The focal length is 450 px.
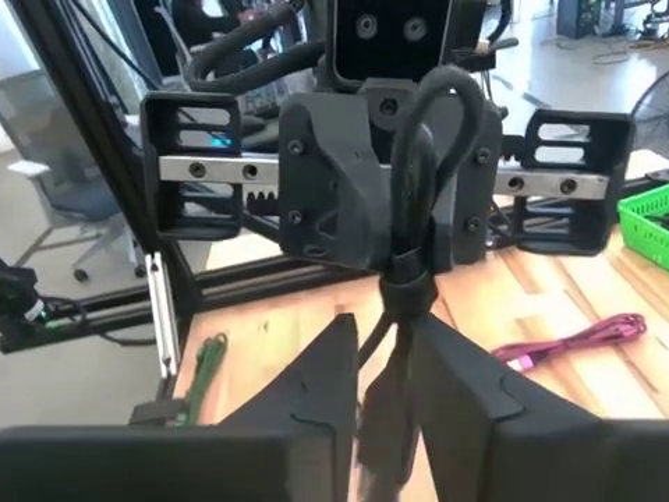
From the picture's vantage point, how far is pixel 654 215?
55.9 centimetres

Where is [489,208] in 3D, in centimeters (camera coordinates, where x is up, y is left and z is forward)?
(1.5, -5.4, 15.7)

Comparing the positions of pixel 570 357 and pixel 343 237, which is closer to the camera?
pixel 343 237

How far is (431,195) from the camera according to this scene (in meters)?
0.103

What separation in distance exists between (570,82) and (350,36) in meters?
3.950

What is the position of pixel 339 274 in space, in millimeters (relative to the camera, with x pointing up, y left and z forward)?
(-32, -7, 621)

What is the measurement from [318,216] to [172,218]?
6.4cm

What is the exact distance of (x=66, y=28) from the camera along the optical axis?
43.2 centimetres

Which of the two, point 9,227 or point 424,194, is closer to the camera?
point 424,194

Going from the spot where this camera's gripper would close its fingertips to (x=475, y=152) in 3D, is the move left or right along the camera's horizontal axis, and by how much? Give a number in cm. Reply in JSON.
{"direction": "right", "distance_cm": 3.4}

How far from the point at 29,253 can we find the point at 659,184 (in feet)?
10.948

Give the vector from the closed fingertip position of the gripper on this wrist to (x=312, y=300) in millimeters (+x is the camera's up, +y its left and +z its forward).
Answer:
(-47, 41, 501)

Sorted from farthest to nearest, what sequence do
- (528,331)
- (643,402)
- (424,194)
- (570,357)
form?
(528,331), (570,357), (643,402), (424,194)

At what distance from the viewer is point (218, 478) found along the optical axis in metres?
0.036

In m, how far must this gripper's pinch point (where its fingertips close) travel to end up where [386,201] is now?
0.031

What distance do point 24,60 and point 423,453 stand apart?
5.007 meters

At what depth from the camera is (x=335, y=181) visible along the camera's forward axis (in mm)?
154

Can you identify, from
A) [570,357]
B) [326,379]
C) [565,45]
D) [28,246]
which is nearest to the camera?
[326,379]

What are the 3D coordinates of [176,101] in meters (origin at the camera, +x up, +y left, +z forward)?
(0.055, 0.057, 0.165)

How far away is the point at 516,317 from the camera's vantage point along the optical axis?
508mm

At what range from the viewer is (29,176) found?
7.116ft

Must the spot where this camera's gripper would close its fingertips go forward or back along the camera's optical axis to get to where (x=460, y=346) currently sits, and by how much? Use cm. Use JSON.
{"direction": "back", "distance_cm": 2.5}

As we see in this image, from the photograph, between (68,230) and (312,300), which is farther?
(68,230)

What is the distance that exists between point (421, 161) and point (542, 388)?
0.181 feet

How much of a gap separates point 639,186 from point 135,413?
2.401 ft

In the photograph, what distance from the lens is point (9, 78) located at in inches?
92.45

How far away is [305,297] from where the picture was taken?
0.616 metres
